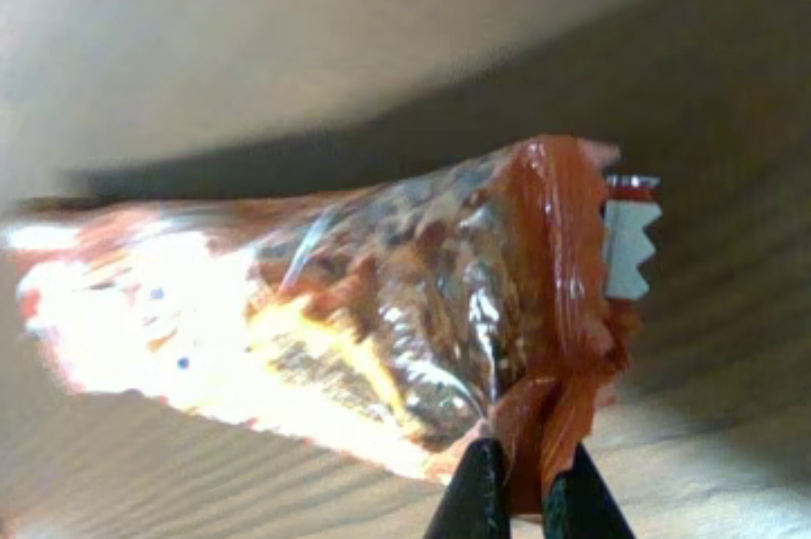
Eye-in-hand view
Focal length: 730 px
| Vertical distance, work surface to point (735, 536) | 0.0 cm. |
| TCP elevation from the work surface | 2.3 cm. |
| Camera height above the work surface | 9.2 cm. |
